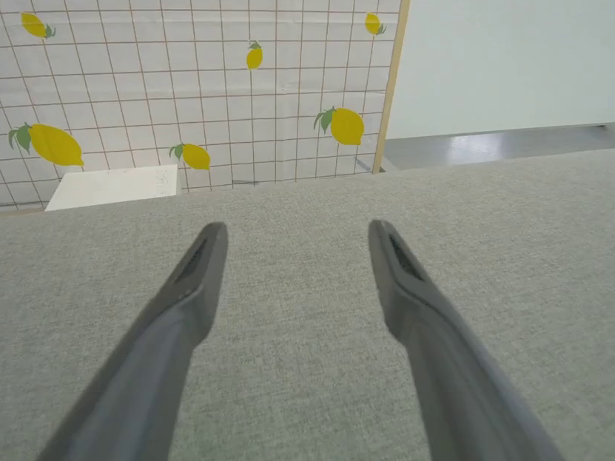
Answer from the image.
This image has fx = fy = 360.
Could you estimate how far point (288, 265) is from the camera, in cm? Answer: ~20.1 cm
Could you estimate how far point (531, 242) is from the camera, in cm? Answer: ~23.0 cm
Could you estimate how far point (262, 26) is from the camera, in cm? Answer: ~61.9 cm
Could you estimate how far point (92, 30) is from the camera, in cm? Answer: ~54.6 cm
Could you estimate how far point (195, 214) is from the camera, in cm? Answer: ~24.2 cm
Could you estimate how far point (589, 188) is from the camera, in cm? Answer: ~30.1 cm
